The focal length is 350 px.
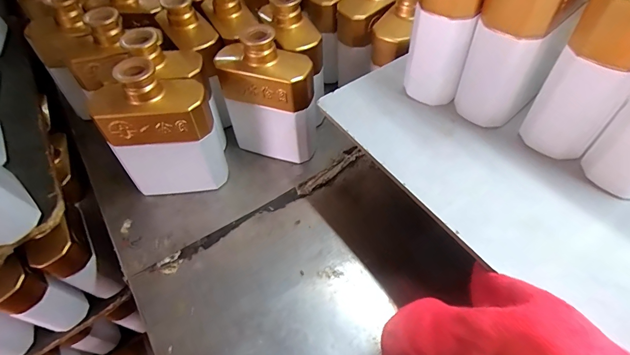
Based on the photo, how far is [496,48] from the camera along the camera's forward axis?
10.81 inches

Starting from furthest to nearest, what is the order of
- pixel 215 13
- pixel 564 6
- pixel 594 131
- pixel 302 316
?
pixel 215 13 → pixel 302 316 → pixel 594 131 → pixel 564 6

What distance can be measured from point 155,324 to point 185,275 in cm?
5.4

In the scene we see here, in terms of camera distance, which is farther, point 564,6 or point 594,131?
point 594,131

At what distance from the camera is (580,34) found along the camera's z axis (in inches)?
9.19

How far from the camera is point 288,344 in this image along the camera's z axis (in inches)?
13.06

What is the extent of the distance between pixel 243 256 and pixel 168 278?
8.3 centimetres

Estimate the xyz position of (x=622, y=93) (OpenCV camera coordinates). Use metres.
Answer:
(0.211, -0.058, 0.240)

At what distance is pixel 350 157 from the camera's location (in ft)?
1.53

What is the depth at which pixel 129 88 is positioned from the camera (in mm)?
340

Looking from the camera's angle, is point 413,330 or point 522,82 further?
point 522,82

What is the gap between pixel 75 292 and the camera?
1.641 feet

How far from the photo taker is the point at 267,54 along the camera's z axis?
0.37 m

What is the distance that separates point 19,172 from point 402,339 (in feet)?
1.75

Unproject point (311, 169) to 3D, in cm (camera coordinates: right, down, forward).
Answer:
(-0.5, -1.1, 46.2)

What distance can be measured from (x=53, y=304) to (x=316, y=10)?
0.52 metres

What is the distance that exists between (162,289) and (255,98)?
0.753ft

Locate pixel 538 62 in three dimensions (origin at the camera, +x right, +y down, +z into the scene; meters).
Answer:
(0.176, -0.090, 0.276)

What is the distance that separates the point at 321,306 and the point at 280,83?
0.23 metres

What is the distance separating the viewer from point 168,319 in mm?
349

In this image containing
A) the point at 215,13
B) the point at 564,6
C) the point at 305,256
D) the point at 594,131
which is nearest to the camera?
the point at 564,6

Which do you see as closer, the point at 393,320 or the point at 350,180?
the point at 393,320

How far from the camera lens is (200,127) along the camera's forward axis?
0.37m
